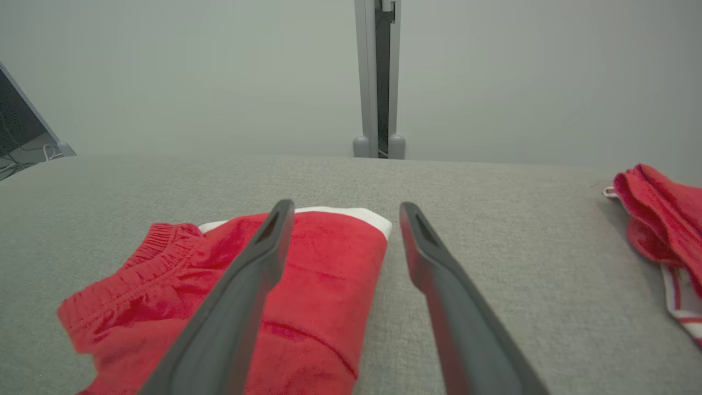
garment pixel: (307,291)
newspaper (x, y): newspaper not visible
